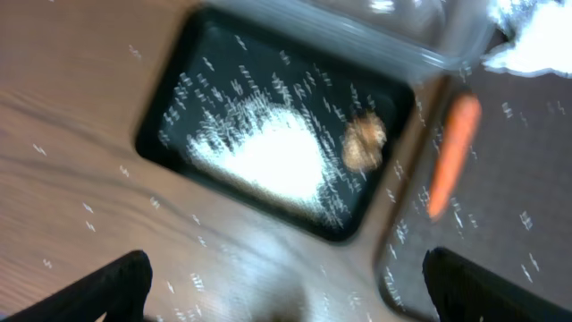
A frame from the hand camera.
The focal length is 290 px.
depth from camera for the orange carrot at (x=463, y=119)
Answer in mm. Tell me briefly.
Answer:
The depth is 306 mm.
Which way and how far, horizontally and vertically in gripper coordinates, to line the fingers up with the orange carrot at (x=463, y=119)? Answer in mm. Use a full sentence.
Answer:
It's 186 mm right and 23 mm down in the gripper's frame.
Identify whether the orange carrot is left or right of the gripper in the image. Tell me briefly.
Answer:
Right, that's it.
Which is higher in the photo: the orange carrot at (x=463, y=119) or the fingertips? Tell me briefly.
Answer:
In the photo, the orange carrot at (x=463, y=119) appears higher than the fingertips.
